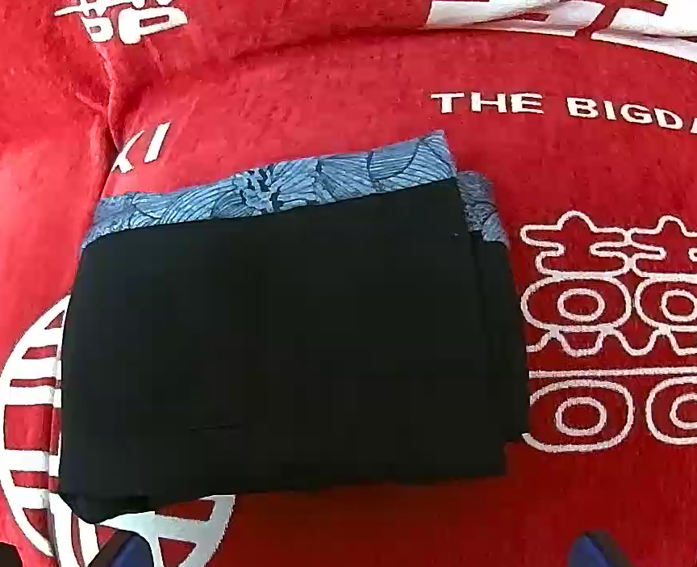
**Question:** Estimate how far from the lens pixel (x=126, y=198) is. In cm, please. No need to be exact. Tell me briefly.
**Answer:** Pixel (x=126, y=198) is at a depth of 31 cm.

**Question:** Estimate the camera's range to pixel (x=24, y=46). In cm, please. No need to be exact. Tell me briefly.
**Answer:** Along the camera's viewing axis, pixel (x=24, y=46) is 40 cm out.

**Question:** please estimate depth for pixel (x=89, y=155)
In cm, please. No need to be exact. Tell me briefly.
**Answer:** The z-distance from the camera to pixel (x=89, y=155) is 48 cm.

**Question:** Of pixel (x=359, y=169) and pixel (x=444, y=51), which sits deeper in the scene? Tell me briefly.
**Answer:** Seen from the camera, of pixel (x=359, y=169) and pixel (x=444, y=51) the further one is pixel (x=444, y=51).

